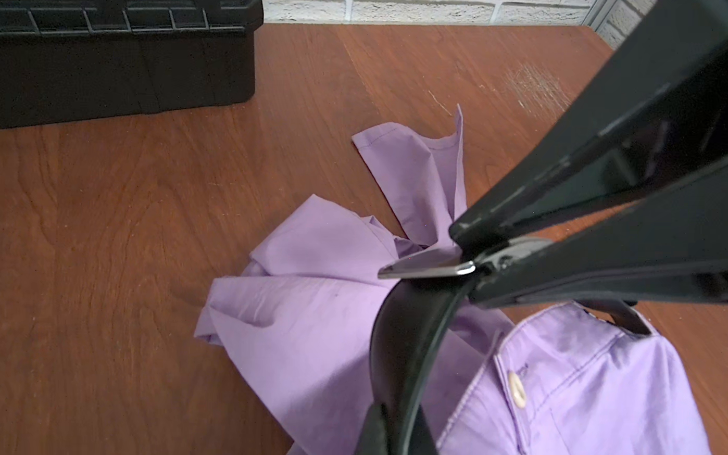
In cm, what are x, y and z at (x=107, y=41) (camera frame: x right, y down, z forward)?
(-21.7, -14.9, 31.8)

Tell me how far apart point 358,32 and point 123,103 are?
337 millimetres

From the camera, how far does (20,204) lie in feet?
1.067

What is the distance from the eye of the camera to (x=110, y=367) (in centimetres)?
27.4

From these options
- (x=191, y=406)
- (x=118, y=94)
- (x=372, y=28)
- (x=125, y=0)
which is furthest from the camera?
(x=372, y=28)

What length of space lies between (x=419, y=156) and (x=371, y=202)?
88 millimetres

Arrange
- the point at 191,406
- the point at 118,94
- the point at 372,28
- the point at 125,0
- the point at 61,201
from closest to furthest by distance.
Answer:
the point at 191,406, the point at 125,0, the point at 61,201, the point at 118,94, the point at 372,28

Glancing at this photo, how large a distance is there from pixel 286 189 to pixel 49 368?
0.214 metres

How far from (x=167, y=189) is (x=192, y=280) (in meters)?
0.095

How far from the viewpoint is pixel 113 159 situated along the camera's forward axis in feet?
1.184

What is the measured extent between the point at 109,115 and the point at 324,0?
0.354 metres

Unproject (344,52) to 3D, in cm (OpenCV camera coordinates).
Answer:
(-2.7, -24.2, 51.6)

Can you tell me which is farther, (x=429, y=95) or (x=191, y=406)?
(x=429, y=95)

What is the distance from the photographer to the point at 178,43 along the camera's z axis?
33.9 centimetres

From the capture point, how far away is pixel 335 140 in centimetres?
42.0

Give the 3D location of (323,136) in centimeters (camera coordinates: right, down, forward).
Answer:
(-4.7, -10.1, 42.0)

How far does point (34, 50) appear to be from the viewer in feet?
1.003

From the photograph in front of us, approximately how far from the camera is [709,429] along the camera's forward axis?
0.316m

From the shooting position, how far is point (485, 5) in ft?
2.173

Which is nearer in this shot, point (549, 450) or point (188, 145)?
point (549, 450)

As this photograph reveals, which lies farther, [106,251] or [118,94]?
[118,94]

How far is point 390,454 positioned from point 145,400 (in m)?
0.255

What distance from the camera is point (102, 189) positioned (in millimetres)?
344
